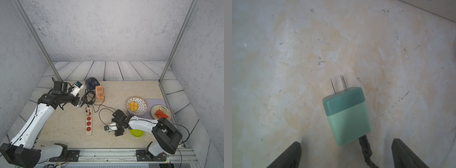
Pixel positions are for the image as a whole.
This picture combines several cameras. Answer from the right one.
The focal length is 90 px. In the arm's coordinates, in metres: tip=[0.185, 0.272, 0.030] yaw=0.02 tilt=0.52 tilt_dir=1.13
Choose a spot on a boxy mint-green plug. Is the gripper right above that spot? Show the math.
Boxy mint-green plug: at (346, 115)
Going straight down, the gripper lands at: (341, 134)
Error right in the image ~ -0.002 m
Error up in the image ~ 0.029 m
Image right, in the arm's axes = (cos(yaw), sin(yaw)) = (cos(0.02), sin(0.02)) = (1.000, 0.020)
Image up, in the arm's axes = (-sin(yaw), cos(yaw)) = (-0.020, 1.000)
Move = error right * image right + error up * image up = -0.002 * (1.000, 0.020) + 0.029 * (-0.020, 1.000) = (-0.003, 0.029) m
Goal = tip + move = (0.185, 0.272) + (-0.003, 0.029) = (0.182, 0.301) m
Distance to move = sqrt((-0.003)**2 + 0.029**2) = 0.029 m
Lined up (within 0.02 m)? 0.029 >= 0.02, so no
